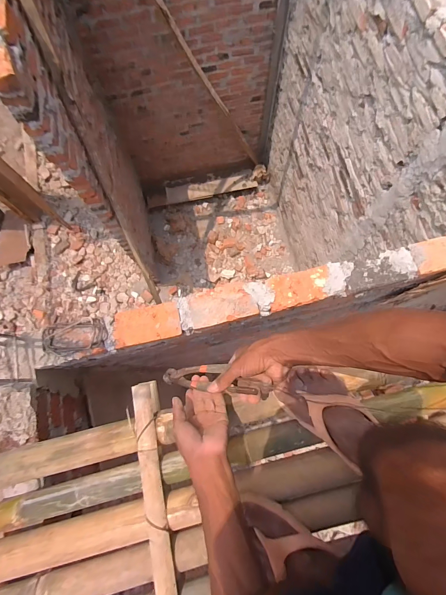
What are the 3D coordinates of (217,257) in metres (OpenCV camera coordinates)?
(-0.054, -0.370, 2.756)

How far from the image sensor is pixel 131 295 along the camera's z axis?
2.676 meters

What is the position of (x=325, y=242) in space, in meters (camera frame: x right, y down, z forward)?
(0.700, -0.378, 2.038)

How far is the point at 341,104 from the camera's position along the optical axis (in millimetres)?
1491

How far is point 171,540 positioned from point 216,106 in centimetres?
257.5

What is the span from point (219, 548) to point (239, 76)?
8.382 ft

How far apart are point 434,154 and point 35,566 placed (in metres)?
1.497

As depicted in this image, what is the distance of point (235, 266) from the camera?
2.735 metres

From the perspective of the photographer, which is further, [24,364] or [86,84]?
[86,84]

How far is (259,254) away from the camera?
274.7cm

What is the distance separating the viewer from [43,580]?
518 mm

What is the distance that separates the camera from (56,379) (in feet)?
2.430

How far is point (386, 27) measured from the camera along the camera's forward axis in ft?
3.599

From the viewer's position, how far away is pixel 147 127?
7.719 feet

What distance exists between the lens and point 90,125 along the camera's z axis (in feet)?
5.005

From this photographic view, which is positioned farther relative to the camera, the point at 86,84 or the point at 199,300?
the point at 86,84

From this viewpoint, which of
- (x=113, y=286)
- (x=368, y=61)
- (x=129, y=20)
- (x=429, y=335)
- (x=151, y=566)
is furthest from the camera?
(x=113, y=286)

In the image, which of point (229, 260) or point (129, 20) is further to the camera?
point (229, 260)

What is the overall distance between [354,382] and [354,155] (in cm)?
129.2

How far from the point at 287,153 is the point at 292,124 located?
0.811ft

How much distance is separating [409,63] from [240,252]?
182.0cm

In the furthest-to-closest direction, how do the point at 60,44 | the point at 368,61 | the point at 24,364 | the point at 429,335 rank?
the point at 60,44
the point at 368,61
the point at 24,364
the point at 429,335

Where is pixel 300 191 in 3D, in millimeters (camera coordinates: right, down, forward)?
(580, -790, 2221)
